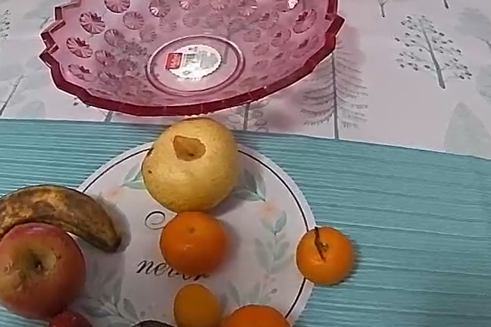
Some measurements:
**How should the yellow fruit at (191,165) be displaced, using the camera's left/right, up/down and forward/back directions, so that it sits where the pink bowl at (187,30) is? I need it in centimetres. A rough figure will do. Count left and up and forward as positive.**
[+2, +17, +16]

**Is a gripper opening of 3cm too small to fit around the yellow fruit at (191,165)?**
Yes

